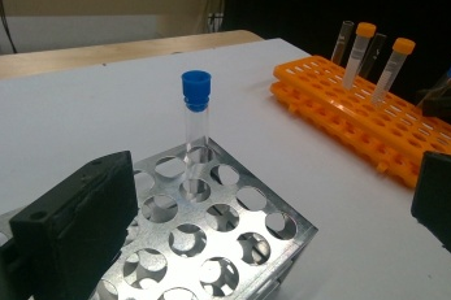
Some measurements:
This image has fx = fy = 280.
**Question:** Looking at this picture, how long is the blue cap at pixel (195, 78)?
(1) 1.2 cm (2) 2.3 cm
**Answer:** 2

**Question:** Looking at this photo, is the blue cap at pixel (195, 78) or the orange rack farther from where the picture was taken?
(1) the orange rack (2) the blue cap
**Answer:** 1

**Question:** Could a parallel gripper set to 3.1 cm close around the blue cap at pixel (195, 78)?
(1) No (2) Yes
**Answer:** 2

